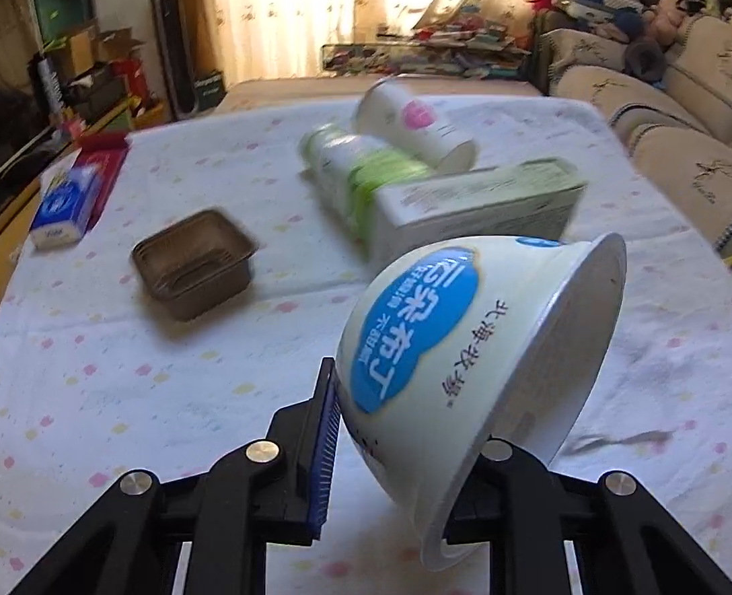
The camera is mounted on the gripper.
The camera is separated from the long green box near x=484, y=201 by 183 mm.
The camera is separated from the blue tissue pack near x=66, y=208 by 271 mm.
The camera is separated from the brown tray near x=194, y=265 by 252 mm.
